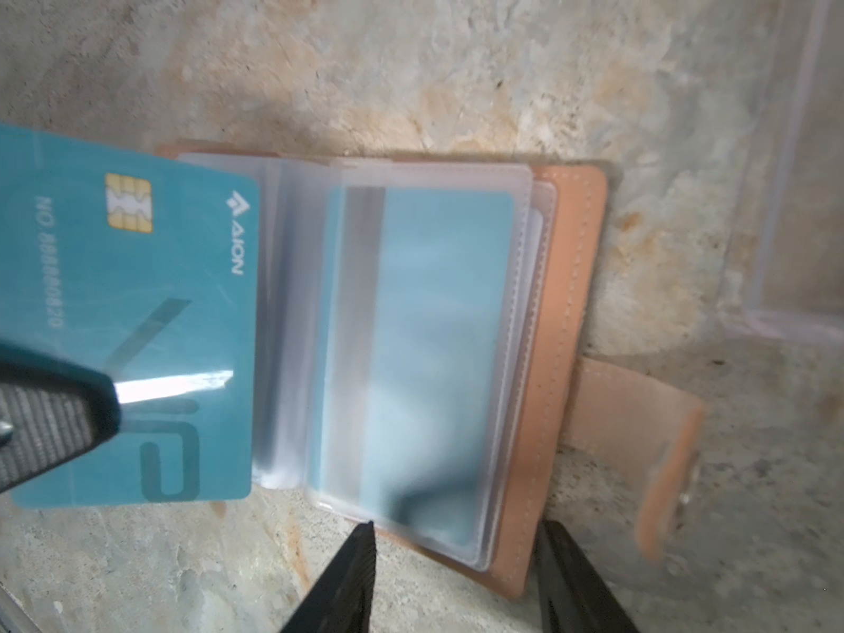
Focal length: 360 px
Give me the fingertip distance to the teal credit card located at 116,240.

0.110 m

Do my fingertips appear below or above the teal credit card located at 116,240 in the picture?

below

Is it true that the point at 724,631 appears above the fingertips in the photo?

no

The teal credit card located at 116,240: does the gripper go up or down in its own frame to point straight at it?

up

